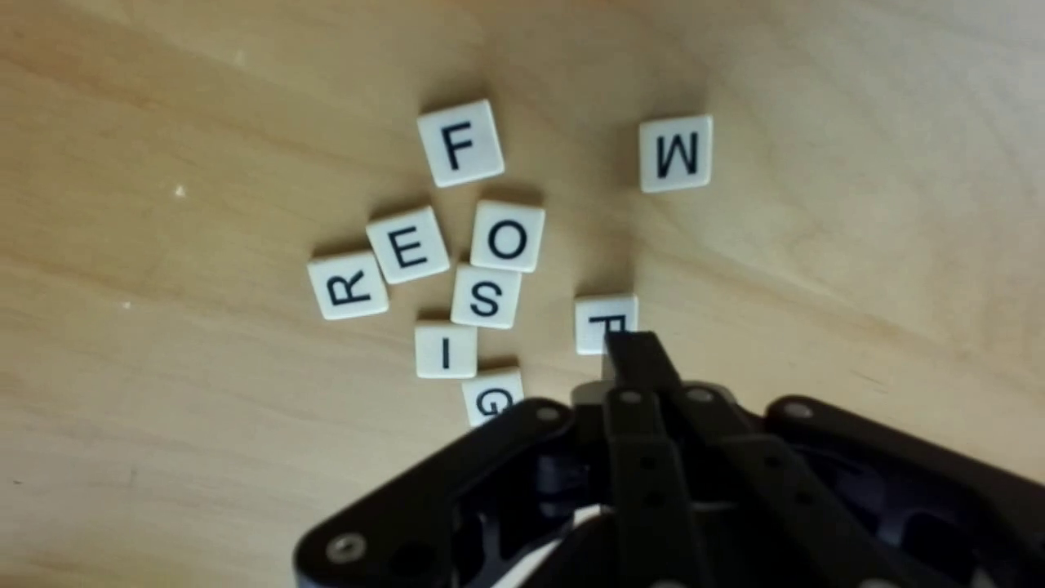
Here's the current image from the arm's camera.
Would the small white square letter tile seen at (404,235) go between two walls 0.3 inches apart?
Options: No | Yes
No
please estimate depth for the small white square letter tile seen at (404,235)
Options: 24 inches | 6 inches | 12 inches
6 inches
